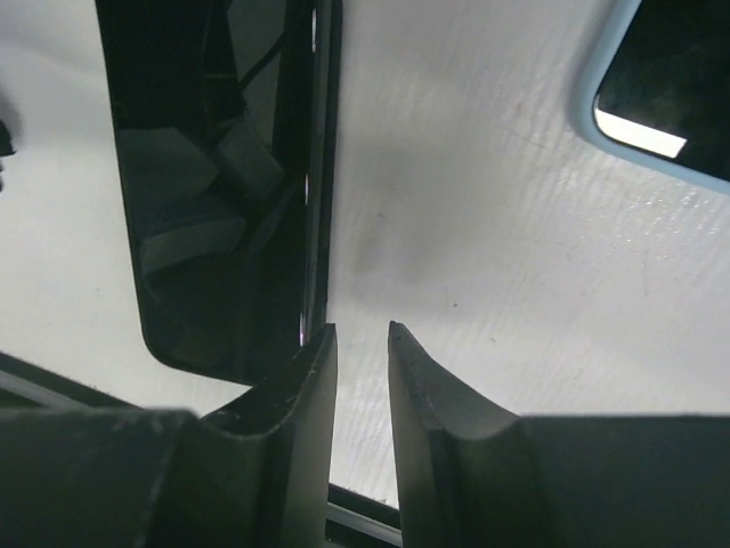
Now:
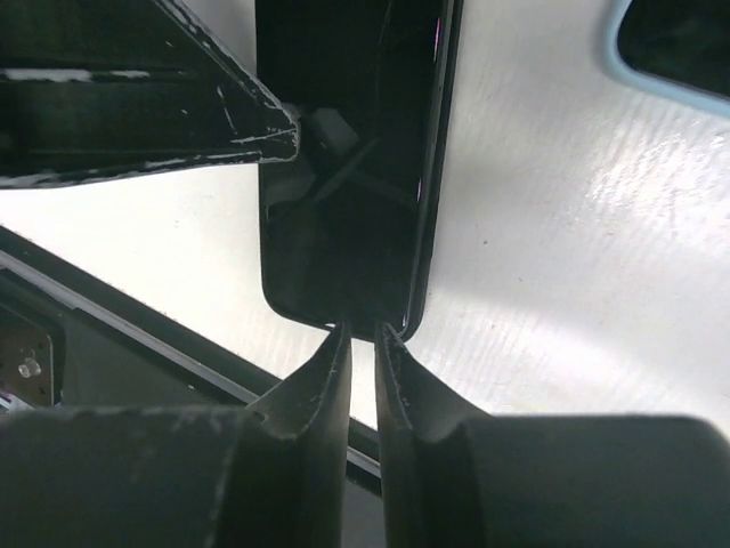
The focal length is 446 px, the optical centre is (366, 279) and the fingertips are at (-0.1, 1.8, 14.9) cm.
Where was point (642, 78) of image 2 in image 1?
[619, 146]
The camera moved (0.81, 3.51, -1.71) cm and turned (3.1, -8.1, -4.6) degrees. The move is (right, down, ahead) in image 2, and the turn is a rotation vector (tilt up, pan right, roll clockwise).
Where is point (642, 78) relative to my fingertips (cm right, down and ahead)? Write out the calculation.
Match in image 1: (619, 146)
Lens distortion: small
Corrected for the turn = (619, 146) rotated by (-3.1, 8.1, 4.6) degrees = (716, 185)
Shift in y = 185 - 78 = 107 px
Pixels from centre = 185 - 279 = -94 px
Depth = (focal length * move down - pixels from centre * move ahead) / shift = (446 * 3.51 - (-94) * (-1.71)) / 107 = (1565.46 - 160.74) / 107 = 1404.72 / 107 = 13.1 cm
Right of the camera = (x - centre x) * depth / focal length = (642 - 366) * 13.1 / 446 = 8.1 cm
Down from the camera = (y - centre y) * depth / focal length = (78 - 279) * 13.1 / 446 = -5.9 cm
From the fingertips = (right, down, depth) - fingertips = (8.1, -5.9, 13.1) - (-0.1, 1.8, 14.9) = (8.2, -7.7, -1.8) cm
Between the fingers? no
